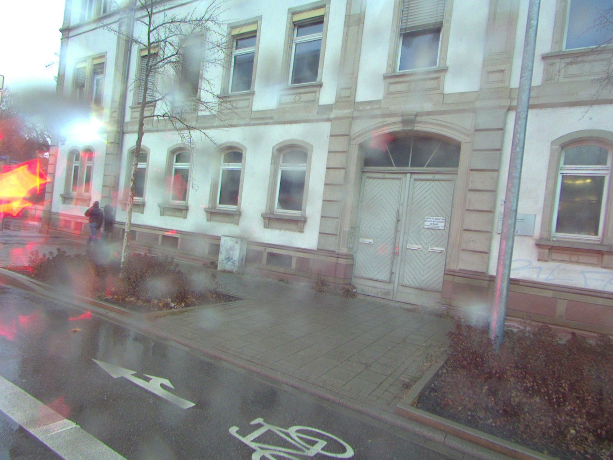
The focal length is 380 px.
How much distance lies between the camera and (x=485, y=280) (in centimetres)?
805

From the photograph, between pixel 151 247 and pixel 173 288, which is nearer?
pixel 173 288

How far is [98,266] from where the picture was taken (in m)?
6.98

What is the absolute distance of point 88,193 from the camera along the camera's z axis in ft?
53.7

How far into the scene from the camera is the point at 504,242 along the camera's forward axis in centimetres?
801

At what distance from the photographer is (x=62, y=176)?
17.2 meters

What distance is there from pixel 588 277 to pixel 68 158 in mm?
19368

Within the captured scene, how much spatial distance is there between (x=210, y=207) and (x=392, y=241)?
611cm

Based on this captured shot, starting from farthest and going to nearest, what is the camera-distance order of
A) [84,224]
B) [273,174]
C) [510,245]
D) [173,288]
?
1. [84,224]
2. [273,174]
3. [510,245]
4. [173,288]

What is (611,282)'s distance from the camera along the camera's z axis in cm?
708

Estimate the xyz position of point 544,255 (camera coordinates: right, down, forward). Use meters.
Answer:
(4.76, 0.49, 7.60)

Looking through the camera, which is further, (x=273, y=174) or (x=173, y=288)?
(x=273, y=174)

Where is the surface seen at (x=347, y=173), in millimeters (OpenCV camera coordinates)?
(1072, -1436, 9970)

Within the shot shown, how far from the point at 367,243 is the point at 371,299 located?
1.45 meters

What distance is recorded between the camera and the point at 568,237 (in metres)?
7.61

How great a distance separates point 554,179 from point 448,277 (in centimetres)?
280

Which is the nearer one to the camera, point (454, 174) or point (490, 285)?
point (490, 285)

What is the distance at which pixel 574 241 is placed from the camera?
24.8 feet

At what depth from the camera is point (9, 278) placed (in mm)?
7346

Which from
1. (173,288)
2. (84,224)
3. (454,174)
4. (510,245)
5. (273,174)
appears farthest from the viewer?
(84,224)

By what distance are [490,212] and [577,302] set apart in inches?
89.6

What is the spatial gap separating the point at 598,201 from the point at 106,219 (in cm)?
1325

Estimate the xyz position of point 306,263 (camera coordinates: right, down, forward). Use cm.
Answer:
(-1, 89, 1040)
